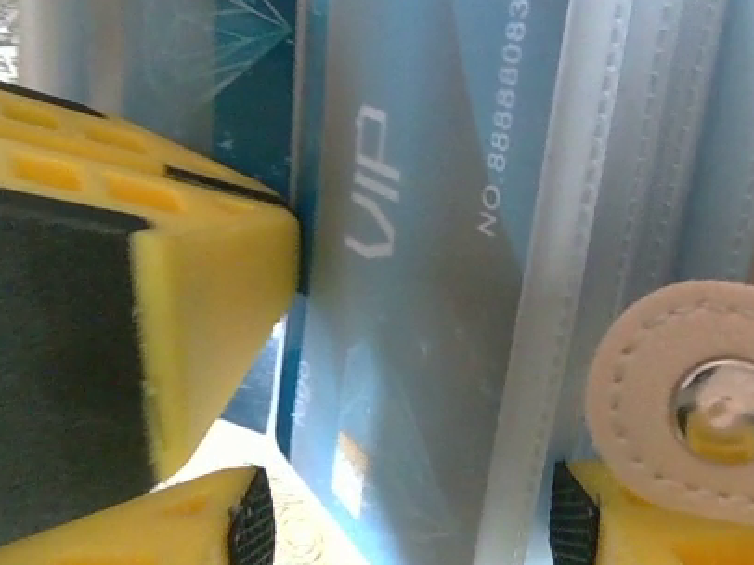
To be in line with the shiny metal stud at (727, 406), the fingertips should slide 3cm right.
